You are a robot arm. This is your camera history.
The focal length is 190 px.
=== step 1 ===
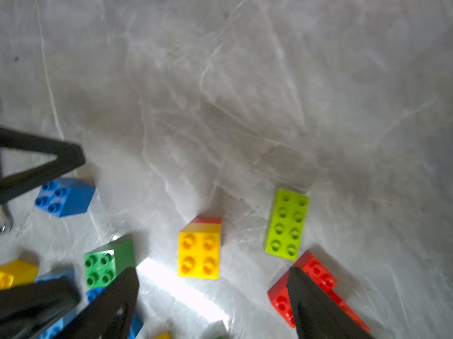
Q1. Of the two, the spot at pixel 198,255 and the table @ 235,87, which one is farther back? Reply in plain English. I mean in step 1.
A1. Probably the table @ 235,87.

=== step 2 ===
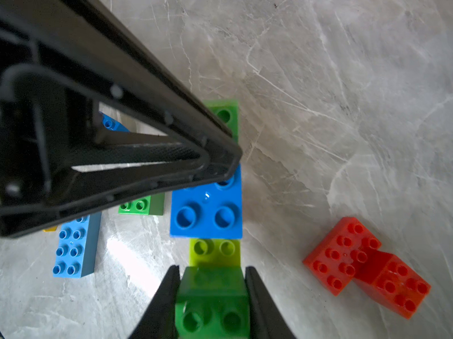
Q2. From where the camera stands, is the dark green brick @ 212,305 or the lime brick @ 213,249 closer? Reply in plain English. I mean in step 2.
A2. The dark green brick, by the look of it.

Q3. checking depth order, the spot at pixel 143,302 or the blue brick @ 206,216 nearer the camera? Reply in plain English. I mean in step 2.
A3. The blue brick @ 206,216, by the look of it.

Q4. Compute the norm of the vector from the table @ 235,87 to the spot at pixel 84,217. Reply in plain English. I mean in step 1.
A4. 23.9 centimeters or so.

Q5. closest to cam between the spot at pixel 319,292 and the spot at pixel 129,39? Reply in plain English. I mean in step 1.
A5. That would be the spot at pixel 319,292.

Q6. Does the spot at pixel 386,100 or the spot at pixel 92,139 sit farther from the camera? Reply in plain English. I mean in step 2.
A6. The spot at pixel 386,100 lies farther out.

